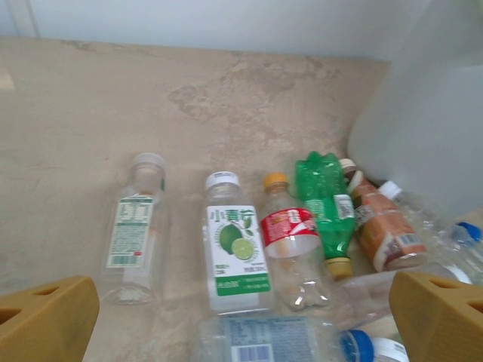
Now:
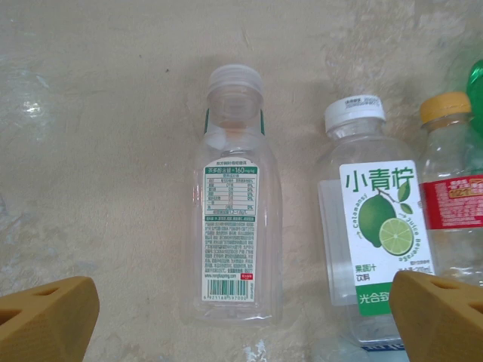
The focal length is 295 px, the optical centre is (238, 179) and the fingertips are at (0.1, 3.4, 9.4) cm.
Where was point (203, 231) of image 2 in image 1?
[113, 231]
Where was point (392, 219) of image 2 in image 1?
[240, 238]
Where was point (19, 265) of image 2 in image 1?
out of view
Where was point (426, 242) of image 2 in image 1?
[261, 252]
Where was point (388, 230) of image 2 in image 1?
[237, 244]
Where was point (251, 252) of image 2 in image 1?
[142, 241]
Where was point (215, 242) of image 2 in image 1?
[120, 236]
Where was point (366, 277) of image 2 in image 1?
[222, 272]
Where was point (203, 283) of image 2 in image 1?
[109, 258]
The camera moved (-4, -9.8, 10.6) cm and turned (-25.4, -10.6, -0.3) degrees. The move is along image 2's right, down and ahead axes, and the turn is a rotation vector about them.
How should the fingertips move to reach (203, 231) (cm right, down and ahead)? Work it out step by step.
Same point in image 1: (113, 231)
Lens distortion: small
With the camera's turn undone = (113, 231) rotated by (25.4, 10.6, 0.3) degrees = (172, 98)
Shift in y = 98 - 231 = -133 px
Pixels from centre = 98 - 179 = -81 px
Depth = (focal length * move down - pixels from centre * move ahead) / shift = (295 * (-9.8) - (-81) * 10.6) / (-133) = (-2891 - (-858.6)) / (-133) = -2032.4 / (-133) = 15.3 cm
Right of the camera = (x - centre x) * depth / focal length = (203 - 238) * 15.3 / 295 = -1.8 cm
Down from the camera = (y - centre y) * depth / focal length = (231 - 179) * 15.3 / 295 = 2.7 cm
From the fingertips = (right, down, depth) - fingertips = (-1.8, 2.7, 15.3) - (0.1, 3.4, 9.4) = (-1.9, -0.7, 5.9) cm
Would closing now pinch that exact spot? no
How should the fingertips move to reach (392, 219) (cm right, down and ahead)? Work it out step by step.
Same point in image 1: (240, 238)
Lens distortion: small
With the camera's turn undone = (240, 238) rotated by (25.4, 10.6, 0.3) degrees = (297, 105)
Shift in y = 105 - 219 = -114 px
Pixels from centre = 105 - 179 = -74 px
Depth = (focal length * move down - pixels from centre * move ahead) / shift = (295 * (-9.8) - (-74) * 10.6) / (-114) = (-2891 - (-784.4)) / (-114) = -2106.6 / (-114) = 18.5 cm
Right of the camera = (x - centre x) * depth / focal length = (392 - 238) * 18.5 / 295 = 9.7 cm
Down from the camera = (y - centre y) * depth / focal length = (219 - 179) * 18.5 / 295 = 2.5 cm
From the fingertips = (right, down, depth) - fingertips = (9.7, 2.5, 18.5) - (0.1, 3.4, 9.4) = (9.6, -0.9, 9.1) cm
Would closing now pinch that exact spot? no
